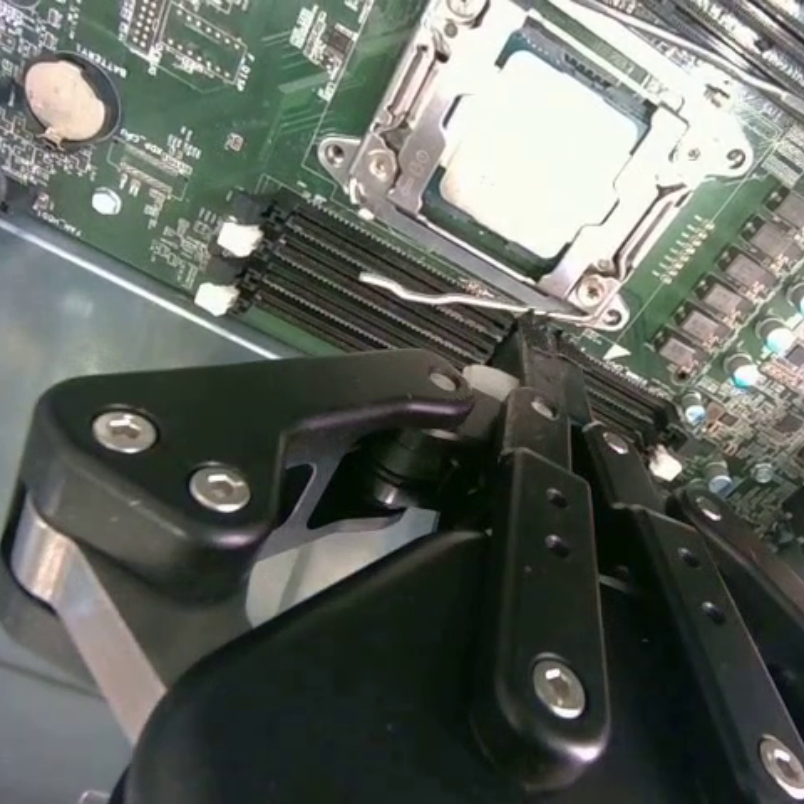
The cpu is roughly 46 millimetres across.
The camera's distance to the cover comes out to 174 millimetres.
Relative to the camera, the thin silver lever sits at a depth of 201 millimetres.
